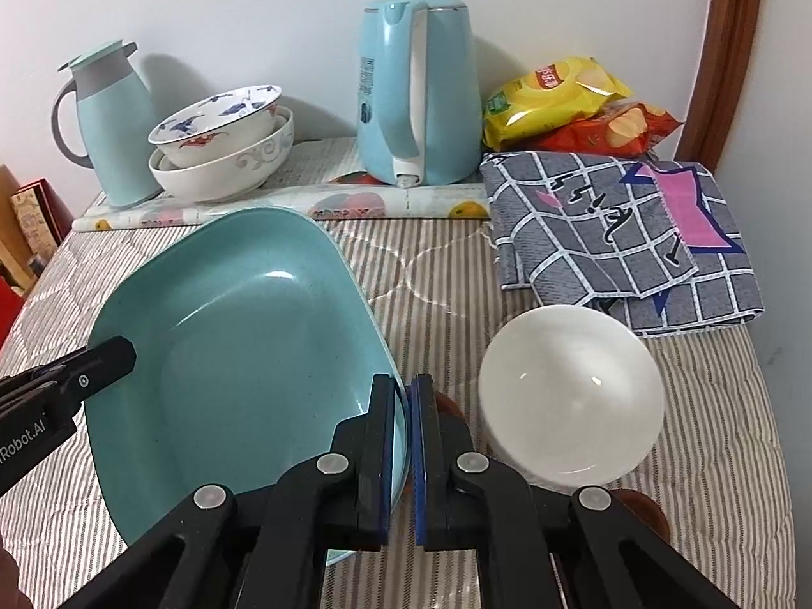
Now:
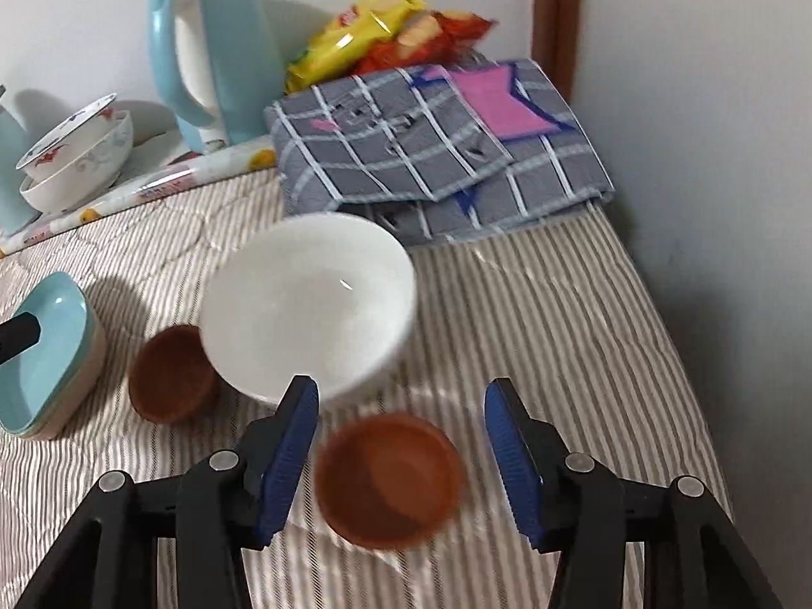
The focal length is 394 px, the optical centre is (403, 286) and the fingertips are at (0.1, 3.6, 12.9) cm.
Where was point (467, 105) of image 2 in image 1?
[668, 211]
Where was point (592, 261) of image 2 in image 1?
[739, 367]
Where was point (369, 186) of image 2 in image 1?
[605, 282]
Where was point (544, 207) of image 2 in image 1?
[715, 318]
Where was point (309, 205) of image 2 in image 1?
[555, 289]
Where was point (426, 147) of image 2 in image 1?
[634, 244]
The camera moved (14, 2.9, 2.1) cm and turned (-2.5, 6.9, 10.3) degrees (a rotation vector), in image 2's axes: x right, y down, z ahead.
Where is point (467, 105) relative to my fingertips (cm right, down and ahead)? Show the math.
Match in image 1: (668, 211)
Lens distortion: too large to triangulate
Depth ≈ 30.9 cm
Right of the camera ≈ 5.5 cm
Down from the camera ≈ -15.5 cm
From the fingertips = (right, down, depth) - fingertips = (5.5, -15.5, 30.9) - (0.1, 3.6, 12.9) = (5.4, -19.1, 18.0) cm
Between the fingers? no
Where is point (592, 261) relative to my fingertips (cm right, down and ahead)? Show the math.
Match in image 1: (739, 367)
Lens distortion: too large to triangulate
Depth ≈ 27.7 cm
Right of the camera ≈ 14.5 cm
Down from the camera ≈ -2.0 cm
From the fingertips = (right, down, depth) - fingertips = (14.5, -2.0, 27.7) - (0.1, 3.6, 12.9) = (14.4, -5.6, 14.8) cm
Between the fingers? no
